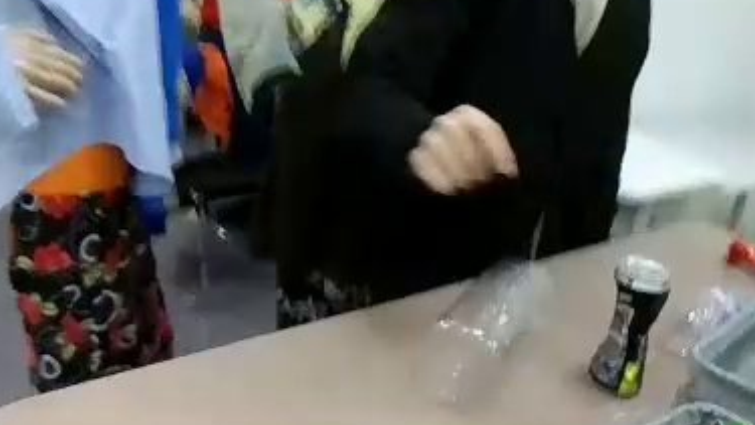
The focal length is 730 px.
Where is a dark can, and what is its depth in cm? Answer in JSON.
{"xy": [619, 361], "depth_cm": 67.8}
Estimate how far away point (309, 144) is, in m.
1.372
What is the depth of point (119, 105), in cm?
77.6
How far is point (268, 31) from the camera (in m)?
1.295
